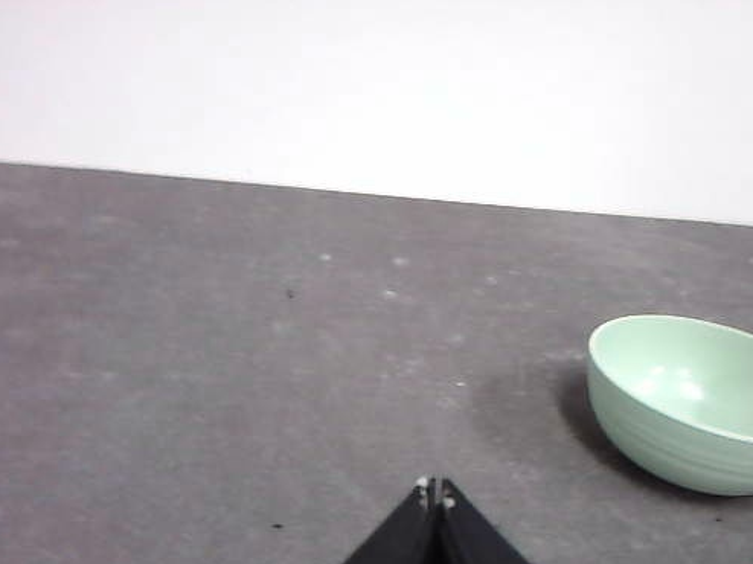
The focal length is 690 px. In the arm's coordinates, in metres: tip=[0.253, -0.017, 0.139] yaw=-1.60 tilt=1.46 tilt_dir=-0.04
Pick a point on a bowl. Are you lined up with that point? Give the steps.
Bowl: at (714, 407)
Where the gripper would land, going straight down: below the picture
Gap right in the picture ≈ 0.188 m
Gap up in the picture ≈ 0.263 m
Picture right, in the arm's axes = (cos(yaw), sin(yaw)) = (cos(-1.60), sin(-1.60)) = (-0.029, -1.000)
Picture up, in the arm's axes = (-sin(yaw), cos(yaw)) = (1.000, -0.029)
Move = gap right × picture right + gap up × picture up = 0.188 × (-0.029, -1.000) + 0.263 × (1.000, -0.029) = (0.258, -0.196) m
New position = tip + move = (0.253, -0.017) + (0.258, -0.196) = (0.511, -0.213) m
Distance to move = √(0.258² + (-0.196)²) = 0.324 m
Lined up (within 0.02 m)? 0.324 ≥ 0.02, so no
